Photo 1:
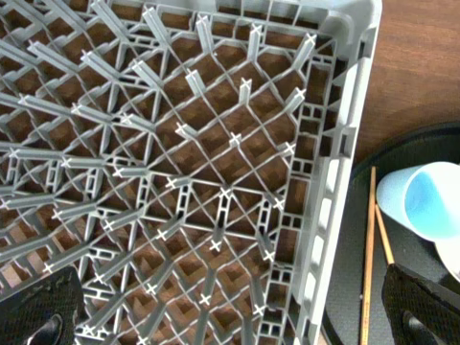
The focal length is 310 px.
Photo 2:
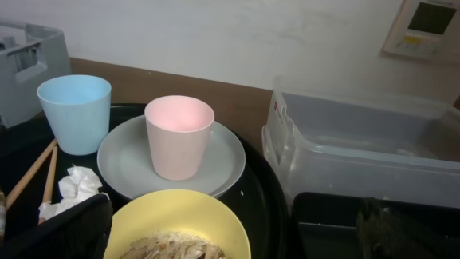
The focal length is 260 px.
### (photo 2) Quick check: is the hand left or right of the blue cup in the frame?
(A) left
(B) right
B

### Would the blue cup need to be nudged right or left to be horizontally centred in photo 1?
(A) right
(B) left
B

